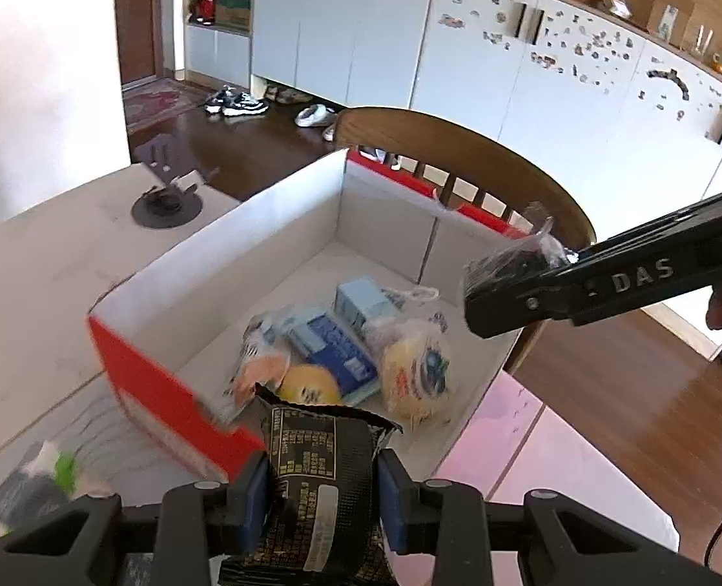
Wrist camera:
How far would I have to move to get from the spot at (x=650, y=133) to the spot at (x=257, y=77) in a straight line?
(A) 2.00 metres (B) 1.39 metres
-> (A) 2.00 metres
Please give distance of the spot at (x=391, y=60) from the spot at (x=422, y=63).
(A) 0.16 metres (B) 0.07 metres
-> (A) 0.16 metres
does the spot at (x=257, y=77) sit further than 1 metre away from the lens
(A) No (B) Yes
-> (B) Yes
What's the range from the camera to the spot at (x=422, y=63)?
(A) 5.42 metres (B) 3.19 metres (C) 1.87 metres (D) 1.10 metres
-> (C) 1.87 metres
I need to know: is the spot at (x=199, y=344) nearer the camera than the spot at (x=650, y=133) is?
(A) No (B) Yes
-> (B) Yes
